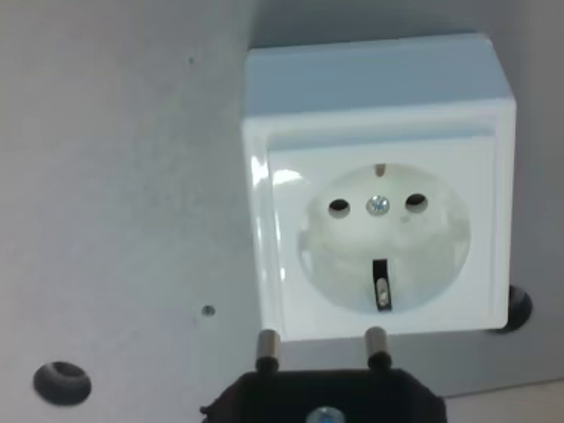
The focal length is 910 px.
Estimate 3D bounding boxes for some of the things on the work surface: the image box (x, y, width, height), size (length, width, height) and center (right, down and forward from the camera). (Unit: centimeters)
- white power socket: [243, 35, 272, 306], [6.2, 6.2, 4.8], [2.4, -0.8, 23.3] cm

